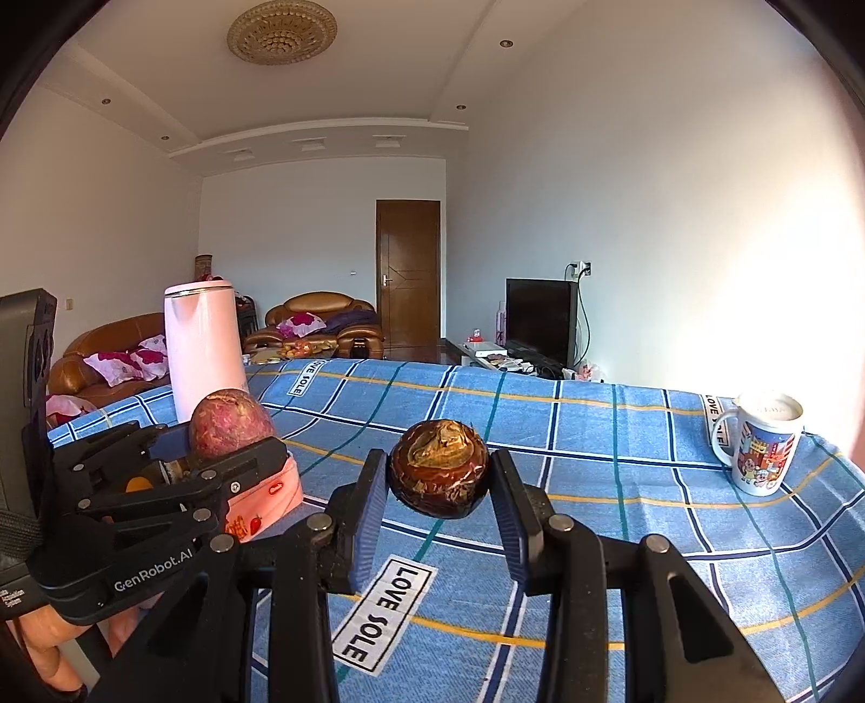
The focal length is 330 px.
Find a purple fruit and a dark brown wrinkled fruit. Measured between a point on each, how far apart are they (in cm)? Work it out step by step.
Purple fruit: at (230, 424), depth ≈ 13.4 cm
Dark brown wrinkled fruit: at (439, 469), depth ≈ 10.6 cm
Offset in the image plane ≈ 9.8 cm
Depth offset = 13.4 − 10.6 = 2.8 cm
Distance = √(offset in the image plane² + depth offset²) = √(9.8² + 2.8²) = 10.2 cm
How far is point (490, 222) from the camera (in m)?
2.805
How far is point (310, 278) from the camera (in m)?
4.010
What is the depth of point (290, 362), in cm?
56.9
